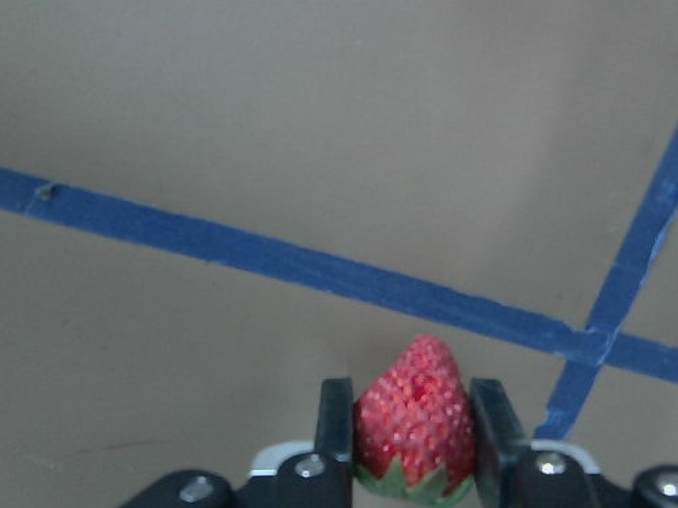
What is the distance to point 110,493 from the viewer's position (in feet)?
0.567

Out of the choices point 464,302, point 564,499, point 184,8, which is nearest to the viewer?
point 564,499

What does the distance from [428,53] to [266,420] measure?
0.099 m

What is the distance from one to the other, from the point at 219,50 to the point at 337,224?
46 millimetres

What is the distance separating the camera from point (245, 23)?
0.136 m

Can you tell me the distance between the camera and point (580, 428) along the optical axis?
0.554ft

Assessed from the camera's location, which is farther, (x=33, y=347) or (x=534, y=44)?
(x=33, y=347)

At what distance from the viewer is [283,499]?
101mm

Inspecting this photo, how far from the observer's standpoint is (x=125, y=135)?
0.468 ft

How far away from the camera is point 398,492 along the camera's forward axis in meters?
0.134

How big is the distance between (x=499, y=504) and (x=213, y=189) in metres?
0.091

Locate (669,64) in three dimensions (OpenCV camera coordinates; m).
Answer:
(0.073, -0.042, 0.139)

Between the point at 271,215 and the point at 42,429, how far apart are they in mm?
83

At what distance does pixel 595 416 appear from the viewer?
6.60 inches

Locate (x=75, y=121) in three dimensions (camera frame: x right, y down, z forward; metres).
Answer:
(-0.057, -0.029, 0.142)

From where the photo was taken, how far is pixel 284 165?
5.72 inches

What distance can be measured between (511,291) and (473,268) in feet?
0.039

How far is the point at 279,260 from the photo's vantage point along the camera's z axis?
0.500 feet

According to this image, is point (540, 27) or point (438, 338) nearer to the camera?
point (540, 27)

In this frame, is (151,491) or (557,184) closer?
(151,491)

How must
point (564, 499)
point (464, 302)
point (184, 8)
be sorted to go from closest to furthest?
point (564, 499) < point (184, 8) < point (464, 302)

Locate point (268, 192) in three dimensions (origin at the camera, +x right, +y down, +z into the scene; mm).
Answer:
(-16, -14, 147)
